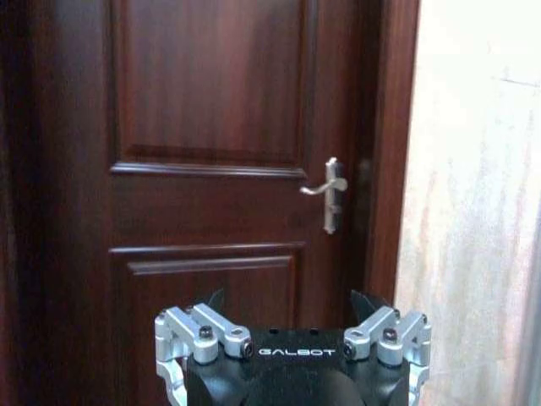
<question>Next, the distance between the spot at (515, 79) and the spot at (53, 357). Answer in meters.</question>
<answer>1.155 m</answer>
<question>What distance is the spot at (53, 357) from the camera at in meters?</question>
<answer>0.563 m</answer>
<question>In this picture, how far from the camera is the spot at (515, 79) in meters?</question>
<answer>0.675 m</answer>
<question>What is the true 3D distance from the spot at (304, 239) to the spot at (30, 20) in meters?</question>
<answer>0.624 m</answer>
<question>hey which is further back, the spot at (304, 239) or the spot at (222, 23)</question>
<answer>the spot at (304, 239)</answer>
